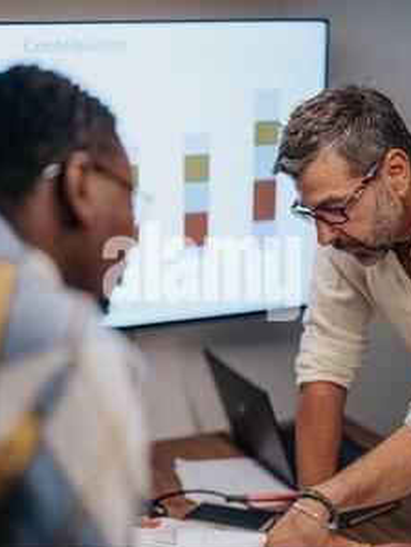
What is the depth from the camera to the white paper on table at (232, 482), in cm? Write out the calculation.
Opposite edges: (181, 488), (286, 485)
Physical size across the line of sight ≈ 17.9 cm
Apparent size = √((286 − 181)² + (488 − 485)²) = 105 px
Focal length ≈ 1070 px
Distance = focal length × physical size / apparent size = 1070 × 17.9 / 105 = 182.4 cm
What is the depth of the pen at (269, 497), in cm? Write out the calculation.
Opposite edges: (234, 499), (298, 497)
Physical size across the line of sight ≈ 10.2 cm
Apparent size = √((298 − 234)² + (499 − 497)²) = 64 px
Distance = focal length × physical size / apparent size = 1070 × 10.2 / 64 = 170.5 cm
